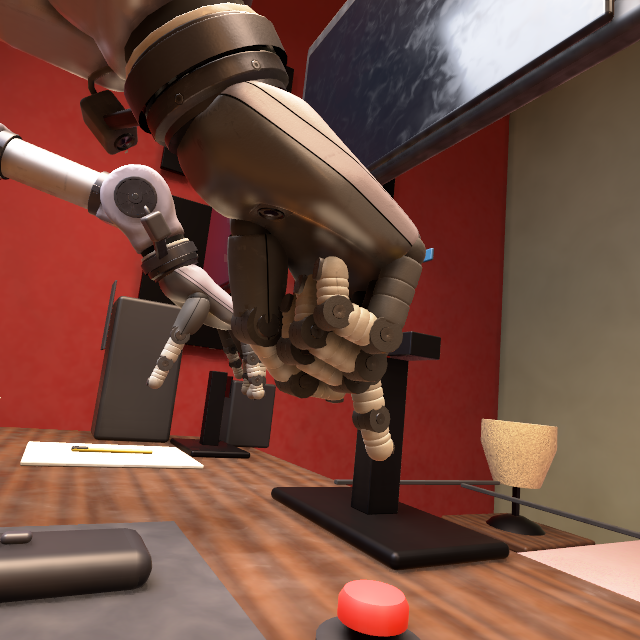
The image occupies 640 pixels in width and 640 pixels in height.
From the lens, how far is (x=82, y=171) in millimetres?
555

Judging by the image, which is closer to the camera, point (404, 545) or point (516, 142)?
point (404, 545)

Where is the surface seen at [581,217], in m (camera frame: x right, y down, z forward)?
(1.522, -0.597, 2.704)

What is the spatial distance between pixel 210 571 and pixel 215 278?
3.022 ft

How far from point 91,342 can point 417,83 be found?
1.665 meters

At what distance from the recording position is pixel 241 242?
20.7 cm

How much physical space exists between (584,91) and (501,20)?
2.905 metres

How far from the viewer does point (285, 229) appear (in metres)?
0.205

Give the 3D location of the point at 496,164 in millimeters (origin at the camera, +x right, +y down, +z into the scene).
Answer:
(1214, -1070, 3197)

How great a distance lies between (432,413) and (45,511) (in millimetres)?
2411

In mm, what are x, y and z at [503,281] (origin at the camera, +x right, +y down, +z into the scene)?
(1231, -258, 3116)

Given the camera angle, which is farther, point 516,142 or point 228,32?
point 516,142

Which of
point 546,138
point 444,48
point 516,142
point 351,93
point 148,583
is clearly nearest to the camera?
point 148,583

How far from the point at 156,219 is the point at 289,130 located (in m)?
0.325

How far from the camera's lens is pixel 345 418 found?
7.920 feet

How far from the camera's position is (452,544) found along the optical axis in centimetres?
49.7

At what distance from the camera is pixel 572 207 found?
2766 mm

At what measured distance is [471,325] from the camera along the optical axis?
2933mm

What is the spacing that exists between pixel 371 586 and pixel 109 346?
1.035 m

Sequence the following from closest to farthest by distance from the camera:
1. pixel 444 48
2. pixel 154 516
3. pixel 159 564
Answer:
pixel 159 564
pixel 154 516
pixel 444 48

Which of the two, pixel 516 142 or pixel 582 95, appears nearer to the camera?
pixel 582 95

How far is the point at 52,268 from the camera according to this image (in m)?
1.818

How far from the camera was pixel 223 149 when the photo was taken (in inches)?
6.57
